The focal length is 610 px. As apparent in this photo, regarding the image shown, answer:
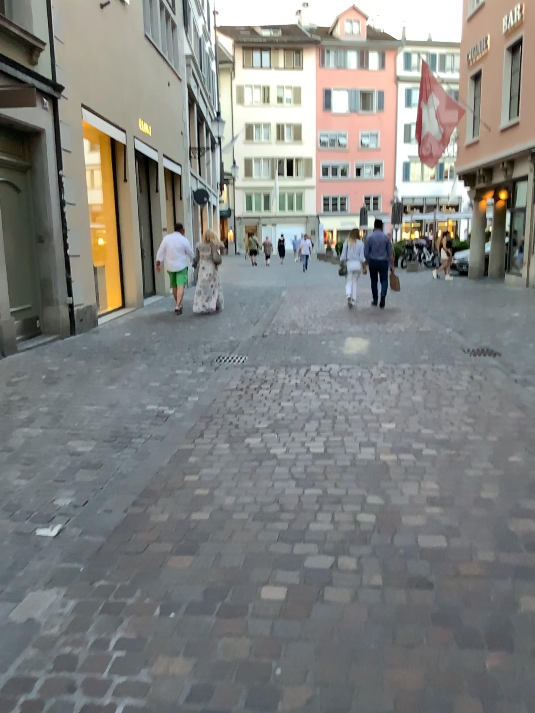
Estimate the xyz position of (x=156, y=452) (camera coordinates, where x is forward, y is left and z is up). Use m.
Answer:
(3.92, 0.72, -0.62)

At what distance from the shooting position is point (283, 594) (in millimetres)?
2254

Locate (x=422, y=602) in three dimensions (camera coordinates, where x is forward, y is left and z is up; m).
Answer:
(2.19, -0.56, -0.89)

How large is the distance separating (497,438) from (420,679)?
2376 millimetres

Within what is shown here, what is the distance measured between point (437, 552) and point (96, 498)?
5.79ft

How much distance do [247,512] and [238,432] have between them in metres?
1.24

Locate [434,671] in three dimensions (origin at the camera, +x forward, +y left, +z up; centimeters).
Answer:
(184, -50, -95)

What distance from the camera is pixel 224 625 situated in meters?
2.08

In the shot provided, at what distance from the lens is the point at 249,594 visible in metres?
2.27

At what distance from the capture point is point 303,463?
360cm

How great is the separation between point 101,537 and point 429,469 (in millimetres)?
1805

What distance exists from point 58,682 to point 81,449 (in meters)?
2.22

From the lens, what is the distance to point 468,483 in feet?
10.6

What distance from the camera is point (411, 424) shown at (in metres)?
4.20

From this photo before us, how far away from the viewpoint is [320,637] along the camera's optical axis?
78.9 inches

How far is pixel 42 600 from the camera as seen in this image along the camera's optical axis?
2299 millimetres

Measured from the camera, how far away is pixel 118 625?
211 centimetres

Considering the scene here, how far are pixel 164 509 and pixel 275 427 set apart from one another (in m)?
1.36
